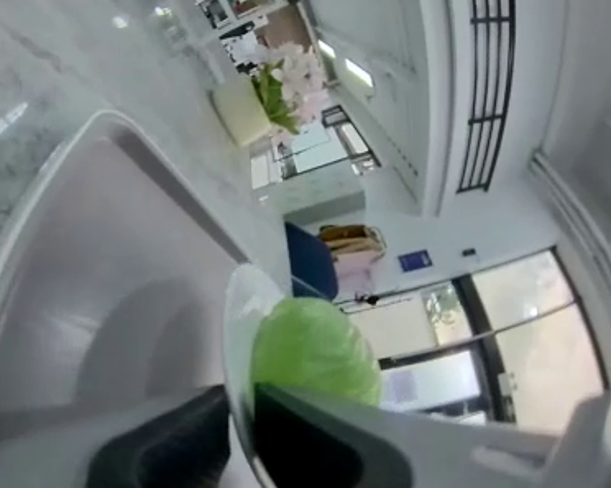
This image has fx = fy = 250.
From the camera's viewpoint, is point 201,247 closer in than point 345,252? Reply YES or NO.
YES.
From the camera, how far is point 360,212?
458 cm.
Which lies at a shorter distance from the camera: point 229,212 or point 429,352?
Point 229,212.
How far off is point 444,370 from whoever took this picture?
320 cm.
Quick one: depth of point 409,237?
410 cm.
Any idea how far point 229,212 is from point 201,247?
14 cm.
